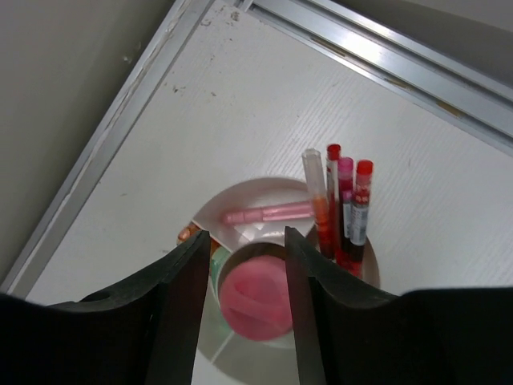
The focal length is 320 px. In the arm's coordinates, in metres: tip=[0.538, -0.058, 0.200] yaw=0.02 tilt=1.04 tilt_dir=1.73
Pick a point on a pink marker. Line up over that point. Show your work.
Pink marker: at (241, 216)
Going straight down, the gripper lands at: (267, 237)
Error right in the picture ~ -0.030 m
Error up in the picture ~ 0.018 m
Picture right, in the arm's axes = (cos(yaw), sin(yaw)) = (cos(0.02), sin(0.02)) = (1.000, 0.020)
Picture up, in the arm's axes = (-sin(yaw), cos(yaw)) = (-0.020, 1.000)
Move = error right * picture right + error up * picture up = -0.030 * (1.000, 0.020) + 0.018 * (-0.020, 1.000) = (-0.030, 0.017) m
Target = tip + move = (0.538, -0.058) + (-0.030, 0.017) = (0.508, -0.041) m
Length of the move = sqrt((-0.030)**2 + 0.017**2) = 0.034 m
Lined up to begin with (within 0.02 m)? 0.034 >= 0.02, so no
